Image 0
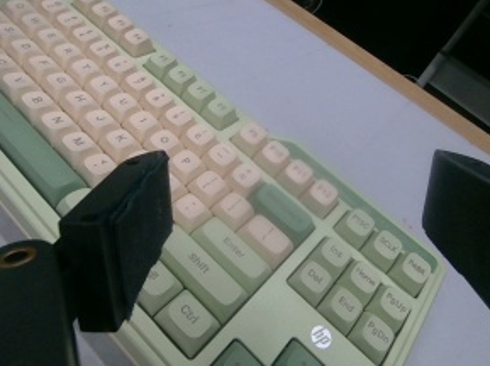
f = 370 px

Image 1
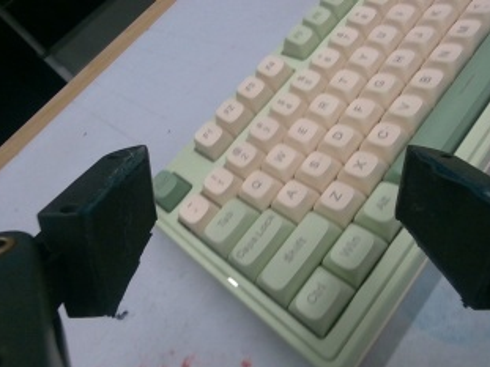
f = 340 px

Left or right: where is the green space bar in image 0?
Left
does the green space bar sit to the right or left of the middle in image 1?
Right
